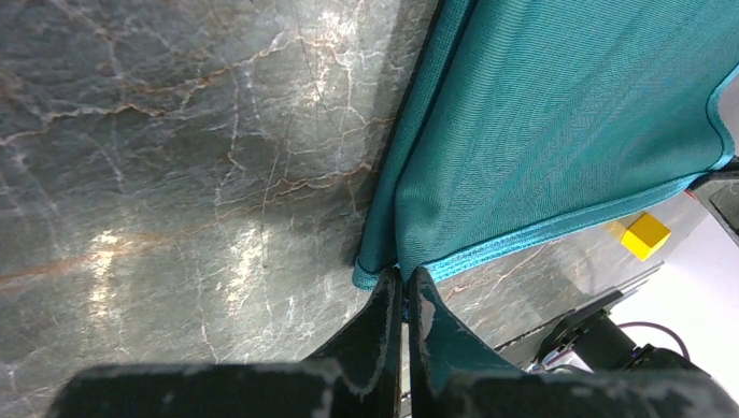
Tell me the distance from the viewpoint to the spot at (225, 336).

14.0 cm

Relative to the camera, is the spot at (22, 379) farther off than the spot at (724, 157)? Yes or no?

No

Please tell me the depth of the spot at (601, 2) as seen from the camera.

13.0 cm

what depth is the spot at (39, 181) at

7.9 cm

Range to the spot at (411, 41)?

10.2 cm

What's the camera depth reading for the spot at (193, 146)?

9.0 cm

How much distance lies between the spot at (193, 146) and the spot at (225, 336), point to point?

7.0 cm

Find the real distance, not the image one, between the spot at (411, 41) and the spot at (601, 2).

6.8 cm

